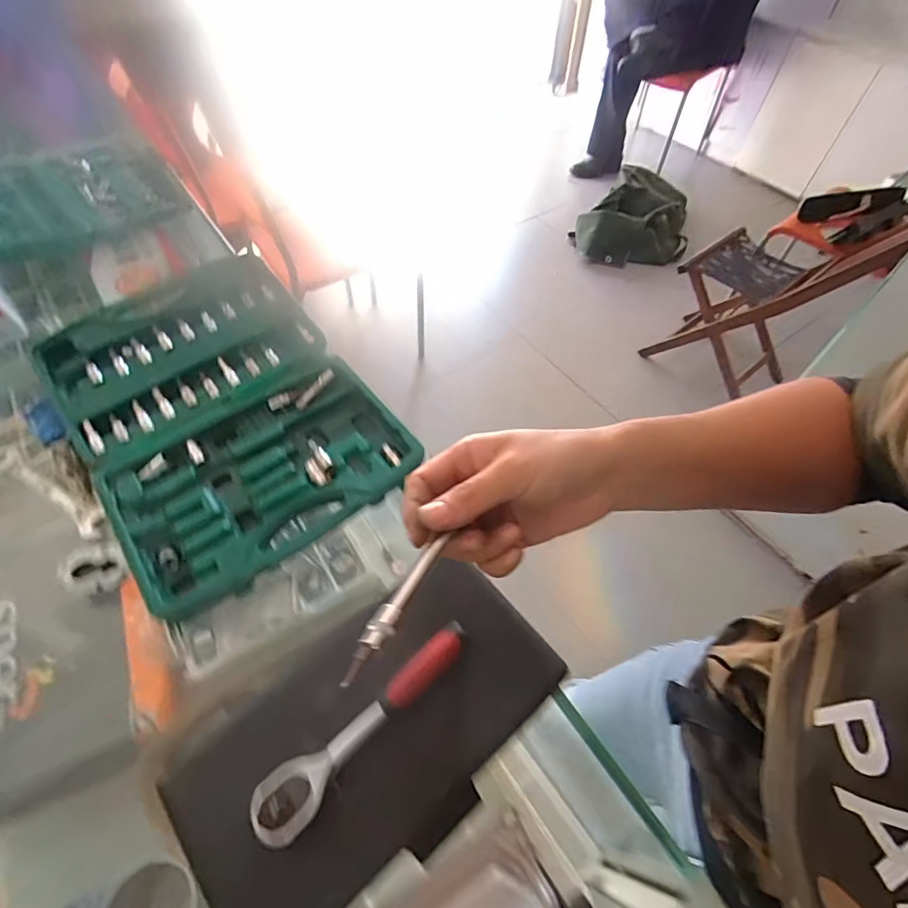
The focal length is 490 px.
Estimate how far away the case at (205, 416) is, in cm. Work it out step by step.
Endpoints: (135, 581), (417, 440)
Actual size ≈ 29.3 cm
Size in the image = √((417 - 135)² + (581 - 440)²) = 315 px
Depth = focal length × actual size / size in the image = 490 × 29.3 / 315 = 45.6 cm
